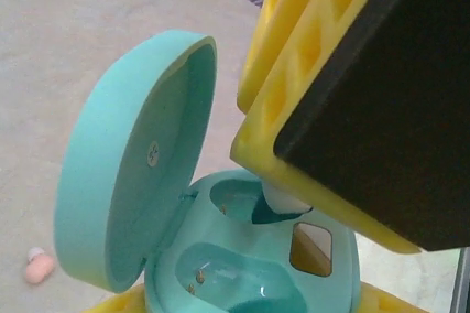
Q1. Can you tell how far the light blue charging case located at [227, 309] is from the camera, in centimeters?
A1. 7.6 centimeters

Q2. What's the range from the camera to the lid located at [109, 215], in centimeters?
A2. 5.8 centimeters

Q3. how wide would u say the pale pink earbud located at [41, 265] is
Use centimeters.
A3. 1.8 centimeters

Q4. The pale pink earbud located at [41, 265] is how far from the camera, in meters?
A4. 0.307 meters

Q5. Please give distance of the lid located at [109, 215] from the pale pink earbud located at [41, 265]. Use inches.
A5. 11.4 inches

